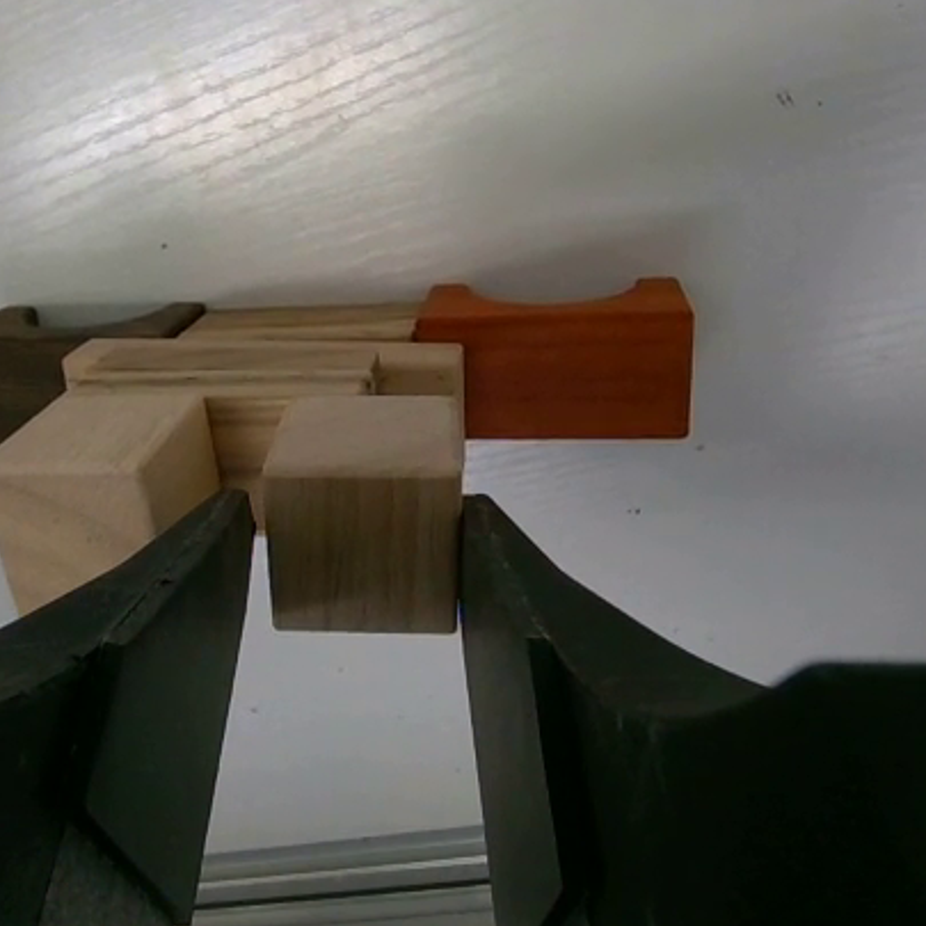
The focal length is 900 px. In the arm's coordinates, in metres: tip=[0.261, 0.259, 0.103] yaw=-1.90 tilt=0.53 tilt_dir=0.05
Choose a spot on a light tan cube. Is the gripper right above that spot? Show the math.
Light tan cube: at (362, 474)
Spot straight below the gripper: (351, 515)
Gap right in the image ~ 0.006 m
Gap up in the image ~ 0.015 m
Image right, in the arm's axes = (cos(yaw), sin(yaw)) = (cos(-1.90), sin(-1.90)) = (-0.323, -0.946)
Image up, in the arm's axes = (-sin(yaw), cos(yaw)) = (0.946, -0.323)
Move = gap right * image right + gap up * image up = 0.006 * (-0.323, -0.946) + 0.015 * (0.946, -0.323) = (0.012, -0.011) m
Target = tip + move = (0.261, 0.259) + (0.012, -0.011) = (0.273, 0.248) m
Distance to move = sqrt(0.012**2 + (-0.011)**2) = 0.016 m
Lined up (within 0.02 m)? 0.016 < 0.02, so yes
